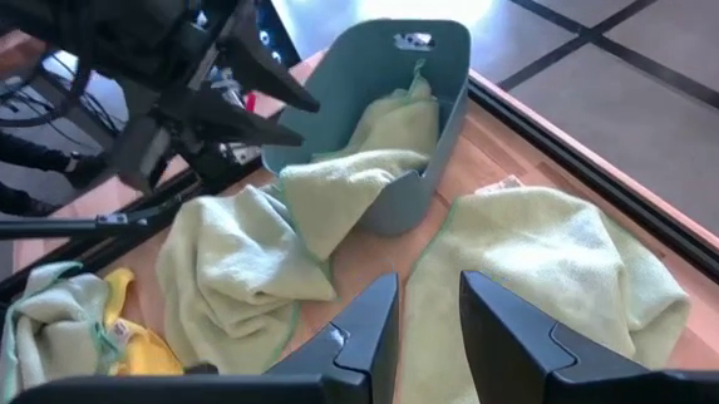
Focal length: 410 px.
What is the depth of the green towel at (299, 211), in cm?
52.0
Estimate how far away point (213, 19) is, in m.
0.277
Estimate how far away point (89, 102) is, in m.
1.470
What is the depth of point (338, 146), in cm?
58.8
